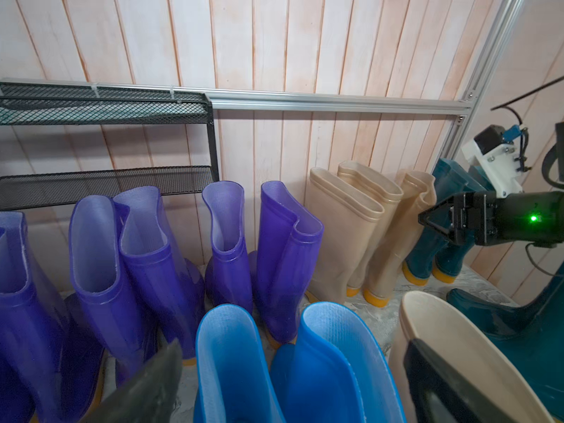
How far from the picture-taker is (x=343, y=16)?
48.3 cm

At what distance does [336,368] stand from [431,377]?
0.117 meters

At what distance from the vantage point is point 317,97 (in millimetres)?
501

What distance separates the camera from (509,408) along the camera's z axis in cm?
16.7

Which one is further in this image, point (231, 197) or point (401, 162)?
point (401, 162)

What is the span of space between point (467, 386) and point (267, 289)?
0.348 meters

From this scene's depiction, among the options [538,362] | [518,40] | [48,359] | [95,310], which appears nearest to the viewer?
[95,310]

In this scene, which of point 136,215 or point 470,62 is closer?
point 136,215

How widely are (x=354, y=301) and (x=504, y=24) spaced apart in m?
0.725

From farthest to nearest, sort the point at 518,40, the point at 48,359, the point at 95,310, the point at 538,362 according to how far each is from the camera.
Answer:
the point at 518,40
the point at 538,362
the point at 48,359
the point at 95,310

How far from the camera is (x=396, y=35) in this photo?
0.531 m

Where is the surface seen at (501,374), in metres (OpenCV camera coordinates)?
(0.171, 0.119, 0.173)

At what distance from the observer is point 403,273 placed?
60.9cm

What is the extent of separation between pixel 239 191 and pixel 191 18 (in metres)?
0.287

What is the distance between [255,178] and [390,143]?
0.396 meters

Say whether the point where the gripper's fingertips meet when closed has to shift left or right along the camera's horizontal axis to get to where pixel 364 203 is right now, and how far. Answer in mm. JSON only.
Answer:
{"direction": "right", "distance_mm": 125}

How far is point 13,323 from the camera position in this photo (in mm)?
225

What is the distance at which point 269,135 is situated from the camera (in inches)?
21.58

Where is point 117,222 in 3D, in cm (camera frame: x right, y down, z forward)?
(-19.6, 1.3, 29.3)

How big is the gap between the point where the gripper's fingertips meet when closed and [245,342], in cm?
11.3

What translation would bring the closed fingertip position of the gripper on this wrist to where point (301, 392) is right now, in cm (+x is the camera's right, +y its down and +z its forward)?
(1.3, 9.8, 11.2)

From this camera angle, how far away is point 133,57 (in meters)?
0.407

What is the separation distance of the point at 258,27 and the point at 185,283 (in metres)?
0.439

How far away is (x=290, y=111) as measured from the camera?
0.538 metres

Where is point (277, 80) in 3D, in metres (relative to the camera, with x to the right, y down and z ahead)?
(-0.009, -0.256, 0.501)

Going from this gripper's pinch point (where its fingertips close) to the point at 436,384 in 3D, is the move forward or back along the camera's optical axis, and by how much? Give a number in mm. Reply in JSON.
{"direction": "back", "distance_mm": 23}
